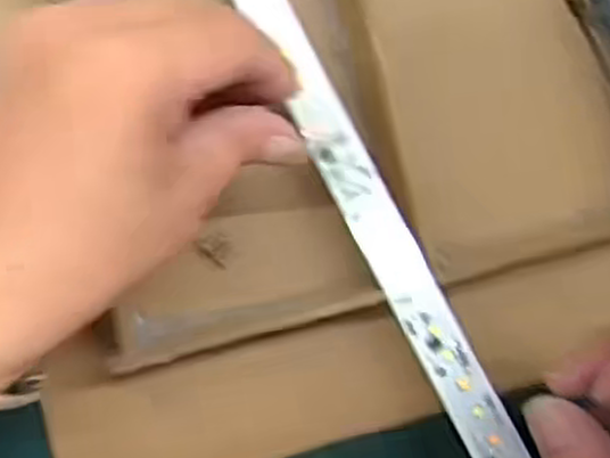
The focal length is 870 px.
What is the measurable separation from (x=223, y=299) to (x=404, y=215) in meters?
0.07

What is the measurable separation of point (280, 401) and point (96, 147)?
0.541 ft

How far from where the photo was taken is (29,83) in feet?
0.69

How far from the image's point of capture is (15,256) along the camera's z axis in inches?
8.42

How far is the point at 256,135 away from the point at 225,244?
0.07m

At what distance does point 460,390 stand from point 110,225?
148 mm

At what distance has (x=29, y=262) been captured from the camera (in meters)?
0.21

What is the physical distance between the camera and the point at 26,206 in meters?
0.21

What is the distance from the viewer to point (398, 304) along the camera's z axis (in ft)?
1.03

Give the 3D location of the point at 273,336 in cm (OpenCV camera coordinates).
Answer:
(-1.3, 4.1, 33.8)

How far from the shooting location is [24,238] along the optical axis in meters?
0.21

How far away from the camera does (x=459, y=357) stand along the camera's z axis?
1.024 feet

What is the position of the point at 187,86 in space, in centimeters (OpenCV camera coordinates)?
(-3.1, -3.7, 22.2)

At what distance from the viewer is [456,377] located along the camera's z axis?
311mm

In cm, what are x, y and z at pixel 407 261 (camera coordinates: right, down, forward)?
(3.6, 1.1, 31.5)

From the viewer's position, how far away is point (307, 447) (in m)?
0.35
